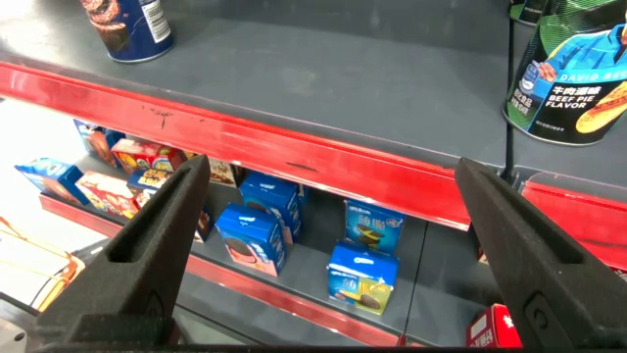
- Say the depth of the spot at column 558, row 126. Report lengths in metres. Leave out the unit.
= 0.203
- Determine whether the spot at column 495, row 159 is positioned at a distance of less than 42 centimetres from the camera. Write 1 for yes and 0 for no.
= 1
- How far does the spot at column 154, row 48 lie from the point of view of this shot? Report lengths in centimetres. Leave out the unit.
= 32.2
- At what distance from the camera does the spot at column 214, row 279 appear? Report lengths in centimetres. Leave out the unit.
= 67.3
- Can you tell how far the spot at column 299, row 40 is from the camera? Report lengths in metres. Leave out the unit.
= 0.330
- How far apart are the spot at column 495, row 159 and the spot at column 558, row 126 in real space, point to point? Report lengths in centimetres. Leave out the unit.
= 4.3
